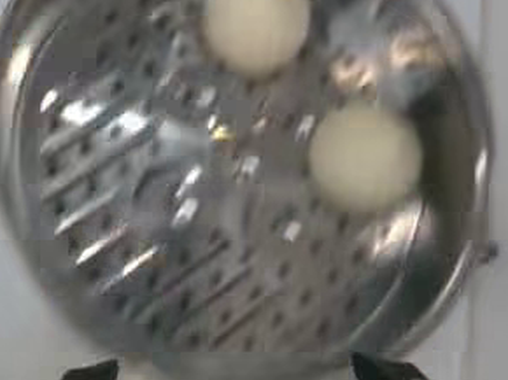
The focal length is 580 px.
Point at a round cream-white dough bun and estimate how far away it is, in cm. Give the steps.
Pixel: (256, 2)
Endpoints: (204, 10), (308, 18)
Size in the image = √((308 - 204)² + (18 - 10)²) = 104 px
Real size ≈ 6.9 cm
Distance = focal length × real size / size in the image = 580 × 6.9 / 104 = 38.5 cm
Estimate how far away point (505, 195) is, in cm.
59.6
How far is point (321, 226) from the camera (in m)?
0.39
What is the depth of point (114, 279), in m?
0.36
